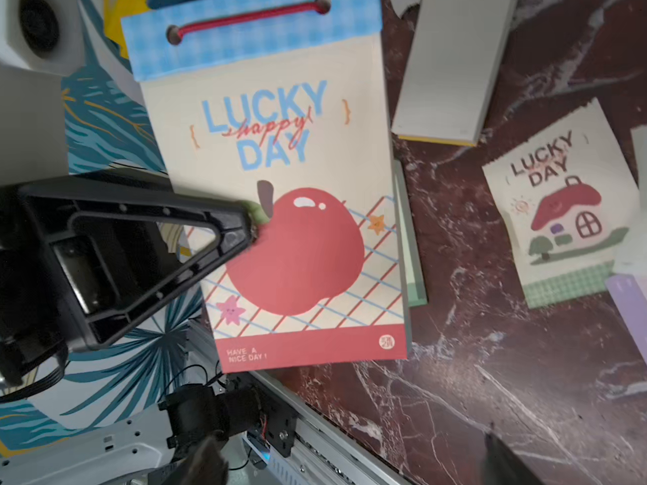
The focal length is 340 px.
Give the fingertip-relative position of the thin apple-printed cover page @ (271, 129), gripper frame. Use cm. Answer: 3.3 cm to the left, 7.2 cm up, 8.6 cm forward
